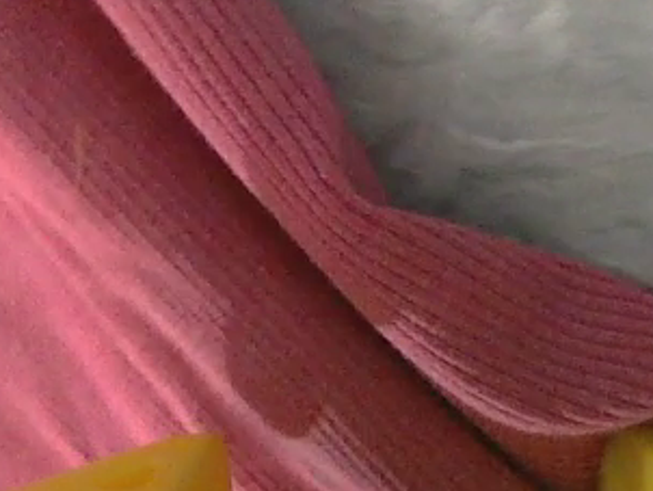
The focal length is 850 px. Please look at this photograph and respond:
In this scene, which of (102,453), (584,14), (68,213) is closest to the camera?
(584,14)

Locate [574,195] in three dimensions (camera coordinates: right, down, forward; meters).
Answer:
(0.025, -0.005, 0.084)

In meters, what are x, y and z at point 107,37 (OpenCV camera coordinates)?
(-0.025, -0.024, 0.098)

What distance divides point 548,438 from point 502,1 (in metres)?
0.044

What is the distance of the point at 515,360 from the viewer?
8.4 cm

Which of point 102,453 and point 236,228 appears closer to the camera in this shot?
point 236,228

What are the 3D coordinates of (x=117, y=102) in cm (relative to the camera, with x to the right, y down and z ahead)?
(-2.4, -1.6, 9.8)

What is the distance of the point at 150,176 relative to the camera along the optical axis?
9.7cm

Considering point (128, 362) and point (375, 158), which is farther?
point (128, 362)

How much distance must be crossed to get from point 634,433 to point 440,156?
1.38 inches

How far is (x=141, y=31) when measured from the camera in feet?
0.288

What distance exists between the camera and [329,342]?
93mm

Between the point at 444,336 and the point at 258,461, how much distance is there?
3.3 cm

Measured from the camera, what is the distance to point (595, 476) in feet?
0.293

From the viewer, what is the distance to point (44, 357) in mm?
128

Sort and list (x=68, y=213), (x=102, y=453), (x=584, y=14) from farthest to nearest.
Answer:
1. (x=102, y=453)
2. (x=68, y=213)
3. (x=584, y=14)

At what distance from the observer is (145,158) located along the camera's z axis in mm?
97

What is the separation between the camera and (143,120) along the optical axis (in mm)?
97

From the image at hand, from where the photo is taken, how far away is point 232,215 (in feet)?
0.313

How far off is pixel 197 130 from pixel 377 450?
1.57 inches

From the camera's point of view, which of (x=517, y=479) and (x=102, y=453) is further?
(x=102, y=453)

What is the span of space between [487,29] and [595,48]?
1.1 cm
